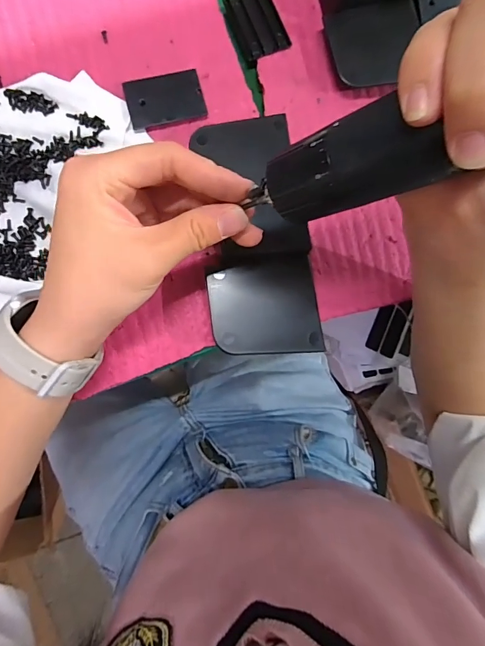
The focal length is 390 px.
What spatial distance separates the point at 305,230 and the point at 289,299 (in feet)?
0.152

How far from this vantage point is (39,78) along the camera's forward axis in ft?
0.819

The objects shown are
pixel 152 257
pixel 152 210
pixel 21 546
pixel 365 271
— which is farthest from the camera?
pixel 21 546

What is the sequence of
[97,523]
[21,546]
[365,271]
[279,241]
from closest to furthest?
[279,241], [365,271], [97,523], [21,546]

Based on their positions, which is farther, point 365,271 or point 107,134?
point 365,271

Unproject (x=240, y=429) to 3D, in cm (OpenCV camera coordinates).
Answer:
(-0.5, 11.6, 45.5)

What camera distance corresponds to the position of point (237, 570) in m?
0.279

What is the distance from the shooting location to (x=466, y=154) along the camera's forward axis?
113 mm

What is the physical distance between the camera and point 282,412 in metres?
0.491

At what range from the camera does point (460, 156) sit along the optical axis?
11.4cm

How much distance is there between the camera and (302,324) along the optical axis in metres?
0.262

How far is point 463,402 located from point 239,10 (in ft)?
1.068

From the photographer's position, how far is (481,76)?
10.0 centimetres

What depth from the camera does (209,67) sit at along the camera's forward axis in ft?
0.899

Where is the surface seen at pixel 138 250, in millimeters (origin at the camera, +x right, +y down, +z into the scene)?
(-49, -35, 179)

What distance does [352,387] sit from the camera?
3.282ft

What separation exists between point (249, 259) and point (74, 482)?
40.5cm

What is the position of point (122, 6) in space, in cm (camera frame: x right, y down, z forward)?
(-9.0, -23.7, 26.4)

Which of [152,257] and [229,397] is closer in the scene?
[152,257]

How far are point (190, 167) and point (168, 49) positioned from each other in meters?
0.167

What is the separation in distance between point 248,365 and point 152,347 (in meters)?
0.242

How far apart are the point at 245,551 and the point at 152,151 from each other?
26.7cm

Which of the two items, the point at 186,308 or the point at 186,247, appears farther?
the point at 186,308
